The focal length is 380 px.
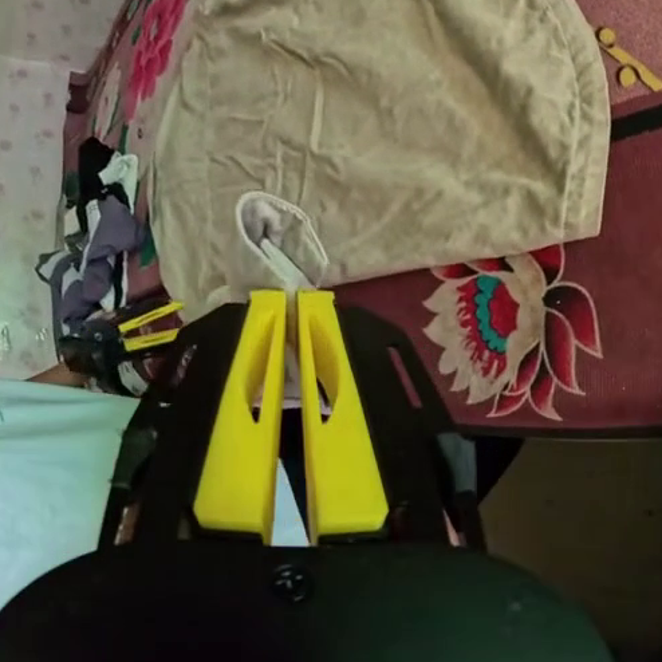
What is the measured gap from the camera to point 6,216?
53.28 inches

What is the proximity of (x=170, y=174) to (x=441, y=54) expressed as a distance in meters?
0.54

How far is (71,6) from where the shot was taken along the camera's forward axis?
106.4 cm

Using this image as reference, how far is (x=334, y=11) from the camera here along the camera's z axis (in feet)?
1.09

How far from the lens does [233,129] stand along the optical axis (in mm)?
476

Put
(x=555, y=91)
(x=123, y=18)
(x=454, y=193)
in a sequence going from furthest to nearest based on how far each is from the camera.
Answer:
(x=123, y=18), (x=454, y=193), (x=555, y=91)

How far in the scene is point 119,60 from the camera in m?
1.12

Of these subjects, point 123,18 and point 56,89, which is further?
point 56,89

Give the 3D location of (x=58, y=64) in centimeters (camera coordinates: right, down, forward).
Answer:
(-149.7, -147.1, 140.6)

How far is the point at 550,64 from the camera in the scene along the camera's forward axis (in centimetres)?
19.7

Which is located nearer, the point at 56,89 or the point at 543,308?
the point at 543,308

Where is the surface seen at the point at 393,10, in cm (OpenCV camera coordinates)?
(7.1, -31.0, 28.5)

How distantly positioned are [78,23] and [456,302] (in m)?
2.17

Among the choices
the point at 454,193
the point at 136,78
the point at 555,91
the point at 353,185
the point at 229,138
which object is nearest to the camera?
the point at 555,91

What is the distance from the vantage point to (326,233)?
0.35 m

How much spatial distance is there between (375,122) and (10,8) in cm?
209.7

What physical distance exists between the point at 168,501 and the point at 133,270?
87.8 centimetres

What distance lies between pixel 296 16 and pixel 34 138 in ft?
6.29

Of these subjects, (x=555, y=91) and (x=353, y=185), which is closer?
(x=555, y=91)

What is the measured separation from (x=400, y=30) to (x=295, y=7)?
188 mm

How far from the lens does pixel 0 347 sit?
1.38 meters

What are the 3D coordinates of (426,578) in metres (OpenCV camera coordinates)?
(0.015, 0.037, 0.050)

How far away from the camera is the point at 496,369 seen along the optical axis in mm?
271
